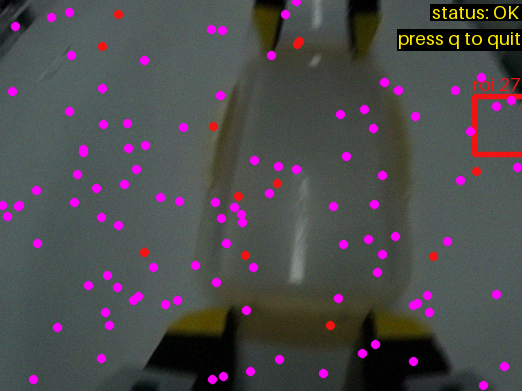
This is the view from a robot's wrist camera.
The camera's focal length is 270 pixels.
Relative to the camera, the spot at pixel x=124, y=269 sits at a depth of 5.7 in.
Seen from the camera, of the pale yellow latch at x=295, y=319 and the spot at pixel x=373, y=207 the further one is the spot at pixel x=373, y=207.
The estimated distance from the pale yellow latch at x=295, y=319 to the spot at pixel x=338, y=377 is 1.5 in.
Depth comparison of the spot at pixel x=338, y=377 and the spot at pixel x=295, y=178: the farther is the spot at pixel x=295, y=178.
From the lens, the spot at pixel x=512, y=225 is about 4.8 in away.
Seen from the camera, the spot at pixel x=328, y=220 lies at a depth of 5.6 in.
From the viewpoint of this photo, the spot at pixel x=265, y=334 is 4.7 in away.
